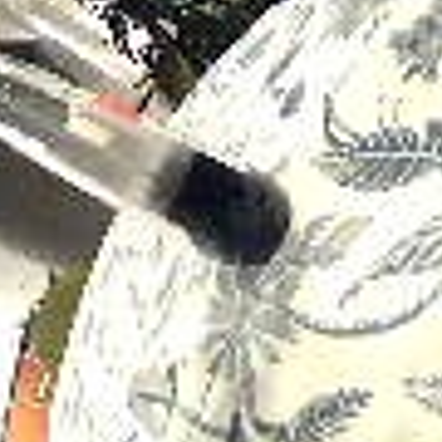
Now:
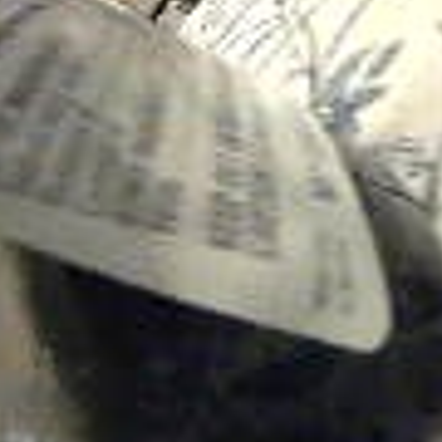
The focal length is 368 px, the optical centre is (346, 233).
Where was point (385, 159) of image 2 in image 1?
[240, 171]
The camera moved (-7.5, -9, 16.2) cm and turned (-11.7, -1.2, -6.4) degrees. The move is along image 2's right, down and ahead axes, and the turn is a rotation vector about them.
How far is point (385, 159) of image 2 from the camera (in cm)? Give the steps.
In image 1: (240, 171)
Lens distortion: small
With the camera's turn undone = (240, 171) rotated by (11.7, 1.2, 6.4) degrees = (254, 79)
Shift in x = 254 − 385 = -131 px
Pixels from centre = 254 − 346 = -92 px
Depth = (focal length × move right − pixels from centre × move ahead) ÷ shift = (368 × (-7.5) − (-92) × 16.2) ÷ (-131) = (-2760 − (-1490.4)) ÷ (-131) = -1269.6 ÷ (-131) = 9.7 cm
